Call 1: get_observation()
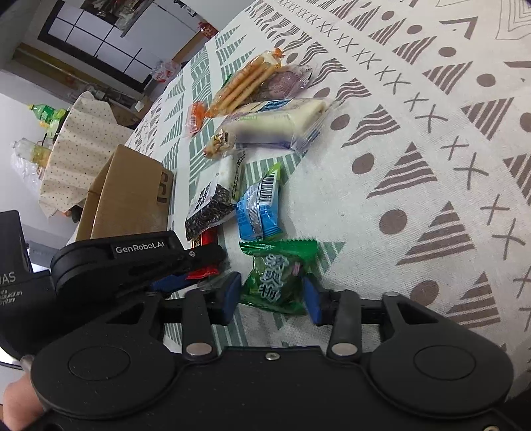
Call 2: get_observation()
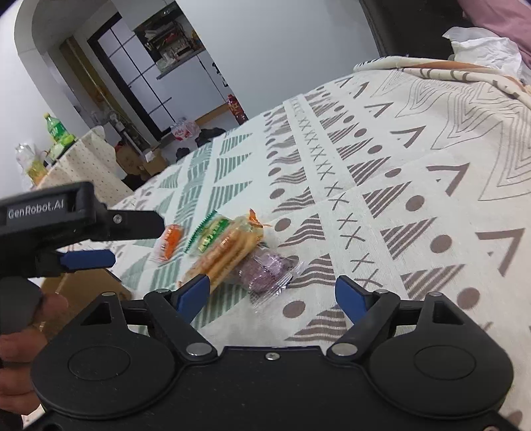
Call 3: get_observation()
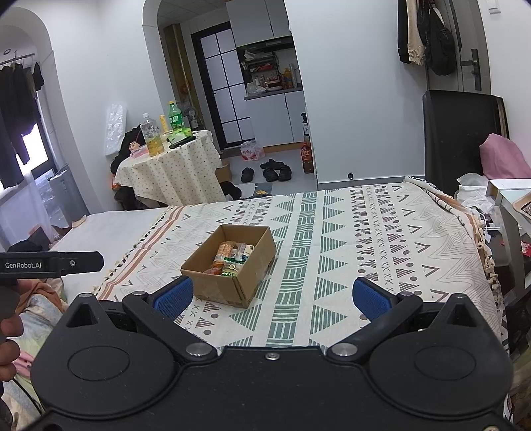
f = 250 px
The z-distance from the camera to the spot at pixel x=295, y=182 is 218.9 cm.
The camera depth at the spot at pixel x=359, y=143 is 168.7 cm.
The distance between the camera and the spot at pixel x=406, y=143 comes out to 159.8 cm.
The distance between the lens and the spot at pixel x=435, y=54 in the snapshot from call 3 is 89.8 cm.
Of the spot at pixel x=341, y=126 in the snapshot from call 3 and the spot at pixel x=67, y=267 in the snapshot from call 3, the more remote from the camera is the spot at pixel x=341, y=126 in the snapshot from call 3.
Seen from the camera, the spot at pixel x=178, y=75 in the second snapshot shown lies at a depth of 216.9 cm.
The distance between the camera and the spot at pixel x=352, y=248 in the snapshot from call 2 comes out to 18.9 cm.
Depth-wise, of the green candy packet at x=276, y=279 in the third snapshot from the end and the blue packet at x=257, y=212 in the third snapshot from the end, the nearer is the green candy packet.
